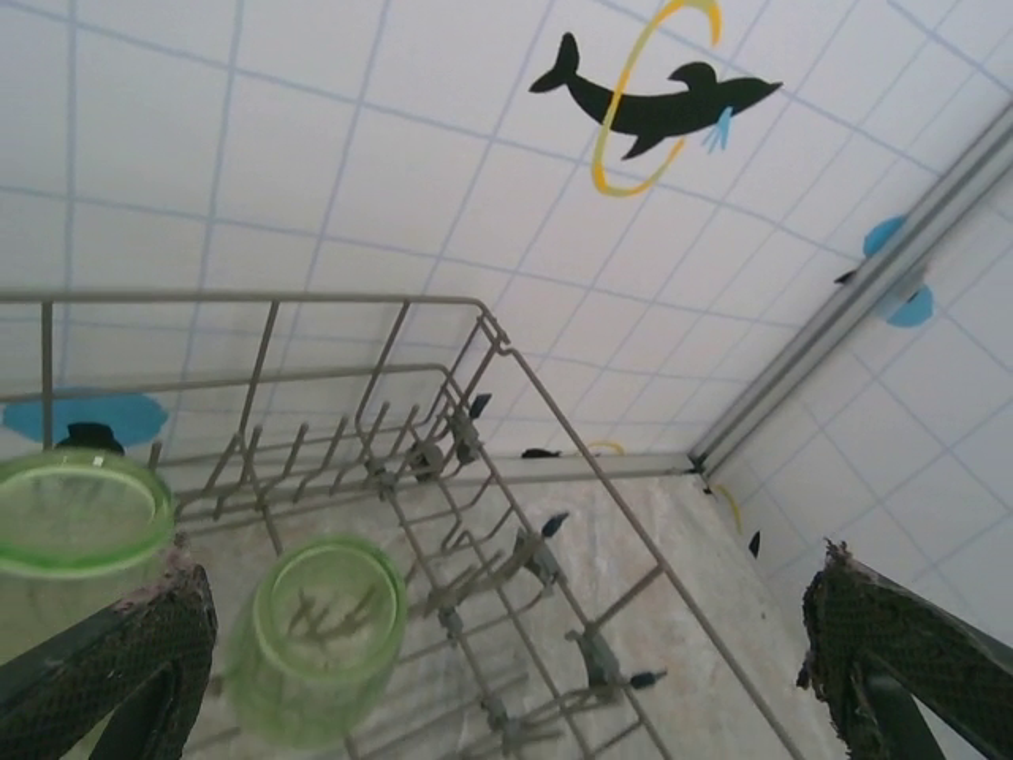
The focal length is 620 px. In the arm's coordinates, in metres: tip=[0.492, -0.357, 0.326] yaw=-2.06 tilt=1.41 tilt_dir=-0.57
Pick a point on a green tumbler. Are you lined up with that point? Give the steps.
Green tumbler: pixel (318, 635)
Spot straight below the gripper: below the image
Offset right in the image ≈ -0.004 m
Offset up in the image ≈ 0.083 m
Image right, in the arm's axes = (cos(yaw), sin(yaw)) = (cos(-2.06), sin(-2.06)) = (-0.470, -0.883)
Image up, in the arm's axes = (-sin(yaw), cos(yaw)) = (0.883, -0.470)
Move = offset right * image right + offset up * image up = -0.004 * (-0.470, -0.883) + 0.083 * (0.883, -0.470) = (0.075, -0.035) m
Target = tip + move = (0.492, -0.357) + (0.075, -0.035) = (0.567, -0.392) m
Length of the move = sqrt(0.075^2 + (-0.035)^2) = 0.083 m
Lined up (within 0.02 m)? 0.083 >= 0.02, so no
